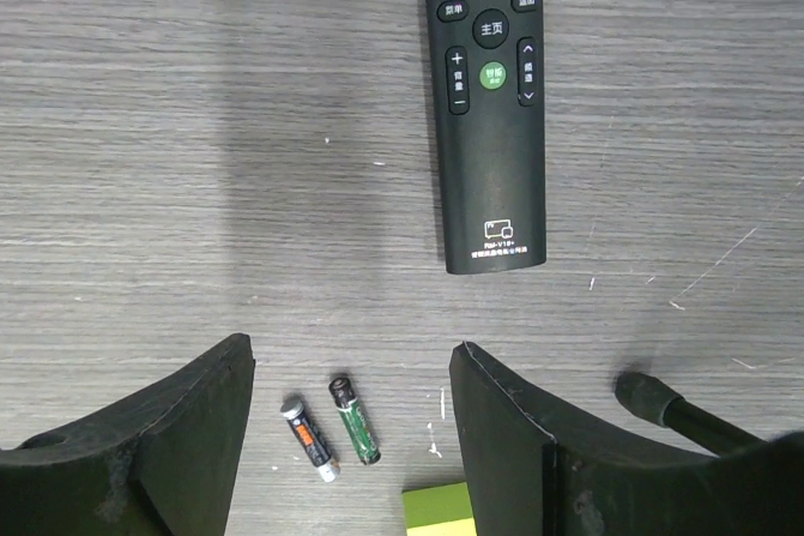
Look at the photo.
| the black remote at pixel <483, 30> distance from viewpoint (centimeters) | 17.5 |
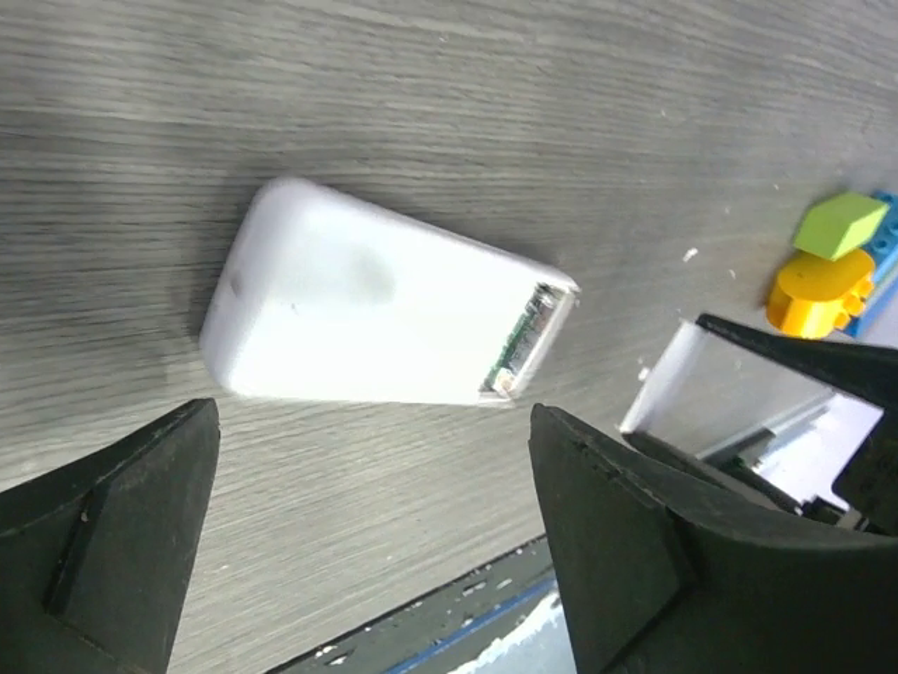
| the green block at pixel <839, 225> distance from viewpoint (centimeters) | 34.4 |
